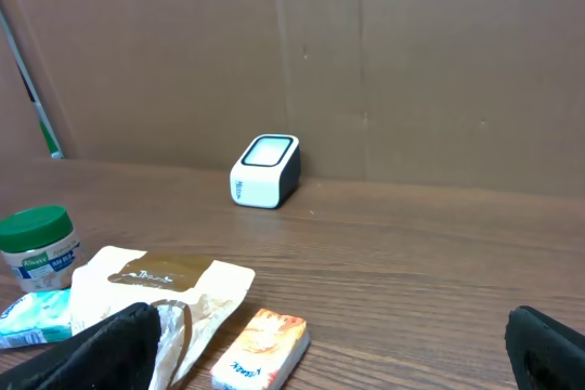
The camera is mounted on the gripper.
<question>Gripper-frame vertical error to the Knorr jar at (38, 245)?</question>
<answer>13.4 centimeters down</answer>
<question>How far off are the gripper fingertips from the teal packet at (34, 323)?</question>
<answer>~37.4 centimeters</answer>
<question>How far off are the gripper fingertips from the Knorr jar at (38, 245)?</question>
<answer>~42.6 centimeters</answer>
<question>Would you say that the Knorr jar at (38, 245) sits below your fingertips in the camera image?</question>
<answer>no</answer>
